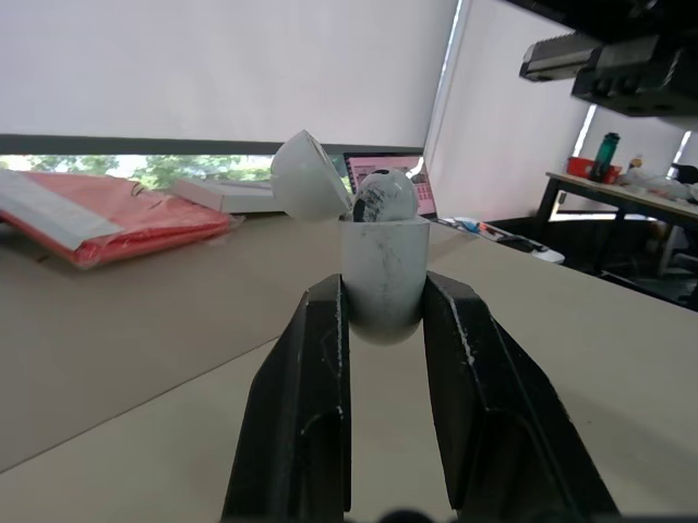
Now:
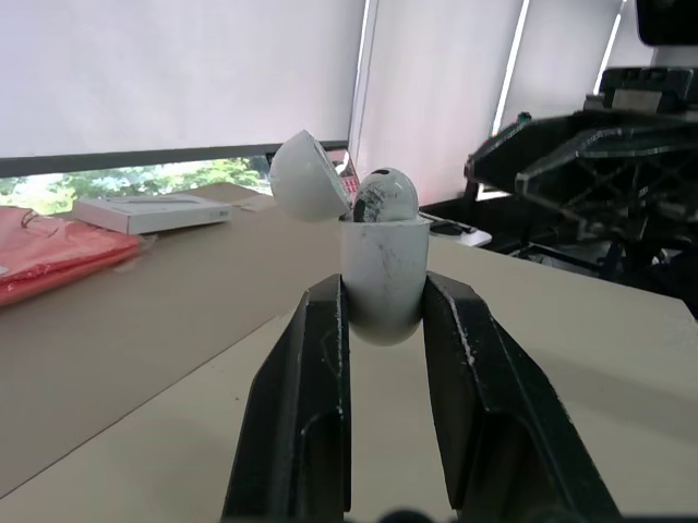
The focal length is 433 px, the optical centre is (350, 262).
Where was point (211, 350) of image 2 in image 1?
hidden
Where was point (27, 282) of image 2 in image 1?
[138, 242]
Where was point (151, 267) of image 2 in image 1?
[238, 244]
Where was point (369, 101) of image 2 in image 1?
[449, 111]
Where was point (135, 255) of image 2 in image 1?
[225, 232]
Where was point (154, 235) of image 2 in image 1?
[242, 216]
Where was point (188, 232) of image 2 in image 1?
[271, 217]
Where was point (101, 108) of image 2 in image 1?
[203, 99]
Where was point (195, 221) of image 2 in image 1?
[280, 208]
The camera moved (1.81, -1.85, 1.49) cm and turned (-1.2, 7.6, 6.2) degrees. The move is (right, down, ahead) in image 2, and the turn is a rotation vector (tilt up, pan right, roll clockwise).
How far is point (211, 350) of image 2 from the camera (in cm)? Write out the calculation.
Match in image 1: hidden, so can't triangulate
Depth ≈ 32.7 cm
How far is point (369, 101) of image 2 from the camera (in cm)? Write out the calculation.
Match in image 1: (449, 111)
Lens distortion: small
Corrected for the turn = (449, 111) rotated by (1.2, -7.6, -6.2) degrees = (374, 97)
Disparity in x = 374 − 369 = 5 px, too small to triangulate
Depth ≈ 128.0 cm
